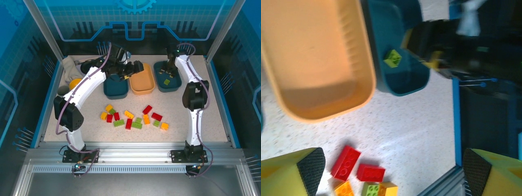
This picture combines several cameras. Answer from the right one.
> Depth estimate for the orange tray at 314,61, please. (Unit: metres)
0.293 metres
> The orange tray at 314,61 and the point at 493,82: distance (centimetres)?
59.5 centimetres
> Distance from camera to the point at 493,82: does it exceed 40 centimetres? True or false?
True
